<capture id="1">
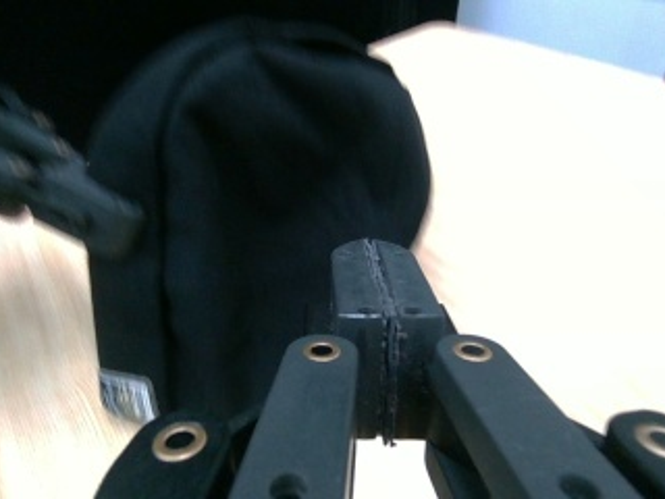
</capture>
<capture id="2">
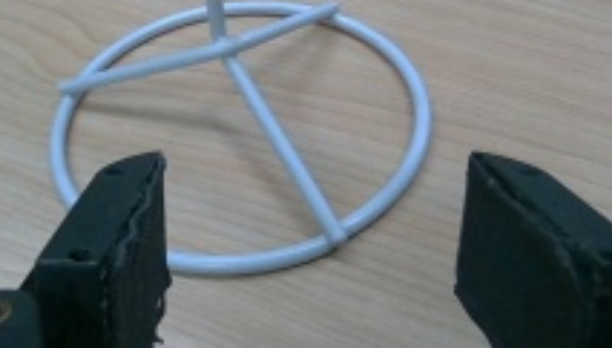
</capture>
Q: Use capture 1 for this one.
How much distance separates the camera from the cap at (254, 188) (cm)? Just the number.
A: 19.4
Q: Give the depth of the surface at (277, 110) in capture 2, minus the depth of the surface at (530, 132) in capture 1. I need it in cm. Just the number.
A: -15.7
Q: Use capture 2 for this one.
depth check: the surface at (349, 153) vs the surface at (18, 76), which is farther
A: surface at (18, 76)
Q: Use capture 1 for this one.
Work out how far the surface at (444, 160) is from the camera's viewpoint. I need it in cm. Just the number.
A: 36.5
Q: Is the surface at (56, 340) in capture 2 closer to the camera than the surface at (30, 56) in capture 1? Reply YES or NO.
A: YES
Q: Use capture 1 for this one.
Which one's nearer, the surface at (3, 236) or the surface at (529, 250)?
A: surface at (529, 250)
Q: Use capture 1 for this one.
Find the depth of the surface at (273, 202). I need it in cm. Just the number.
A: 20.1
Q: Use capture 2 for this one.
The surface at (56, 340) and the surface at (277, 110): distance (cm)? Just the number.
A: 16.7
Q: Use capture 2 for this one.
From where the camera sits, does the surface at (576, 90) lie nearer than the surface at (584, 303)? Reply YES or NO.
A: NO
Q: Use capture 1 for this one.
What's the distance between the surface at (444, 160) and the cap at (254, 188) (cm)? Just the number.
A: 21.5
